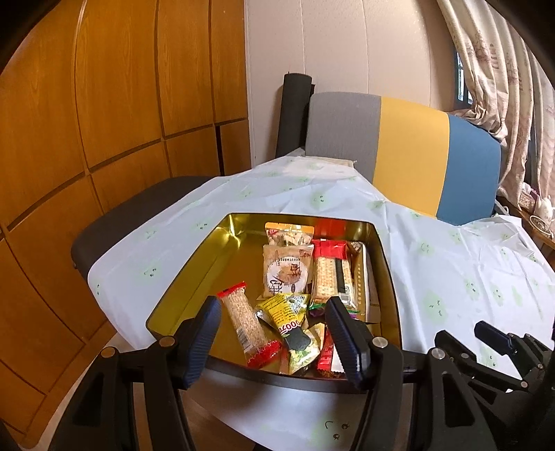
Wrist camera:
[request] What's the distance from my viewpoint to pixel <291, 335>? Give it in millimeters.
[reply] 208
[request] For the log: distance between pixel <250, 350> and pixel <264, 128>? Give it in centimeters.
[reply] 147.0
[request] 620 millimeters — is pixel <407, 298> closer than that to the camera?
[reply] yes
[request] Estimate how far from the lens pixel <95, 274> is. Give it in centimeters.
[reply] 33.9
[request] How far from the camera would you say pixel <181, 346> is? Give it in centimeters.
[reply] 7.1
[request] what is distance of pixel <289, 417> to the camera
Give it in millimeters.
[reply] 163
